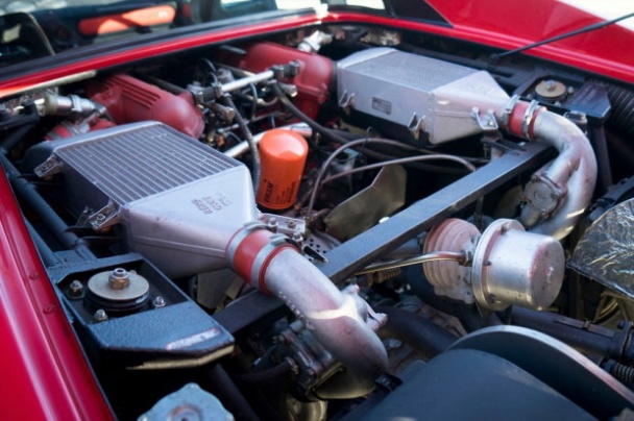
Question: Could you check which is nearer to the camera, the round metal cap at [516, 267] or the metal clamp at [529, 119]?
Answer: the round metal cap

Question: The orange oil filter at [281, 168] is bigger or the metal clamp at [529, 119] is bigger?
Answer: the orange oil filter

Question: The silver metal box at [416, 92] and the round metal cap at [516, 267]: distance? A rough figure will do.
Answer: roughly 0.5 metres

